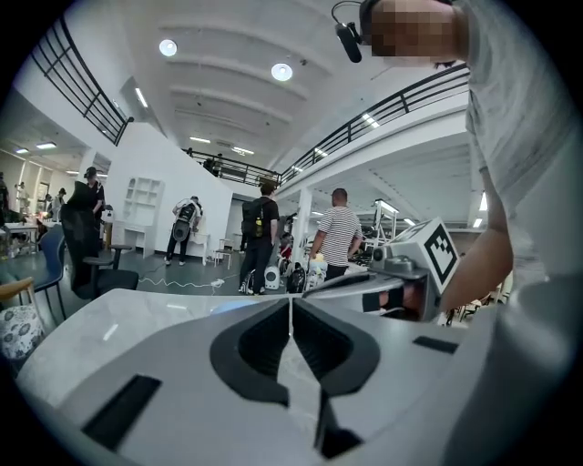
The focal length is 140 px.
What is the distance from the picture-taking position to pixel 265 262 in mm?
1978

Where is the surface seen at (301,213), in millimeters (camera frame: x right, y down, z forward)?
(276, -456, 3422)

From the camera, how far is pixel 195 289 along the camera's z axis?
176.1 cm

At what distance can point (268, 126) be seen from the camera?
18.419 ft

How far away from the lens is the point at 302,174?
3585mm

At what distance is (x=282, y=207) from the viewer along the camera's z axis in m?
5.83

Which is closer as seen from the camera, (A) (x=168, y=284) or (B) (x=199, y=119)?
(A) (x=168, y=284)

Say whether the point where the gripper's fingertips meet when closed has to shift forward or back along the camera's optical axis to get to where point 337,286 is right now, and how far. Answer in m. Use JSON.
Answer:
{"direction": "forward", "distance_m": 0.060}

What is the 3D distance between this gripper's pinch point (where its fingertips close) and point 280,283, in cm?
284.9

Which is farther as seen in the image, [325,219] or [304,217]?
[304,217]

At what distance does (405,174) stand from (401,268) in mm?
3241

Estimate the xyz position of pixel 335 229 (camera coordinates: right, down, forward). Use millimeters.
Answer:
(482, -18, 1437)

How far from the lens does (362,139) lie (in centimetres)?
185.6

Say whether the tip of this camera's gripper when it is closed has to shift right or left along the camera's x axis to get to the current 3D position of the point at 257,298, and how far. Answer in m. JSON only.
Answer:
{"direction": "left", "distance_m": 0.165}

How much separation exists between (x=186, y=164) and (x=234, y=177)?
7.919 ft

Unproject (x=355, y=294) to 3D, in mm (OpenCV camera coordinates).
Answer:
(63, 61, 119)

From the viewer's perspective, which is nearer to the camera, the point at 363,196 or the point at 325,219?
the point at 325,219

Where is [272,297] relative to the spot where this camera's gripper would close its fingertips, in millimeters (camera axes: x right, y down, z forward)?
(-98, 273, 527)

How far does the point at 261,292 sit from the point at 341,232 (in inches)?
60.47

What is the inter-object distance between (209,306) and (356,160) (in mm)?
2655

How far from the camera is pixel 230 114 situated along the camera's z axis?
473.5 cm

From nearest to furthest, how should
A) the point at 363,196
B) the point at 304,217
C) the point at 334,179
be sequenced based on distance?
the point at 334,179
the point at 304,217
the point at 363,196

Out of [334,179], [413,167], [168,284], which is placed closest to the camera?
[168,284]

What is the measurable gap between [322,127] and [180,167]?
4714 mm

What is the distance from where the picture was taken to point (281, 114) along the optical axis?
4849mm

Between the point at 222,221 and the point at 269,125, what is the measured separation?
5.25m

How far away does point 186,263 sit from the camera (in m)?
2.74
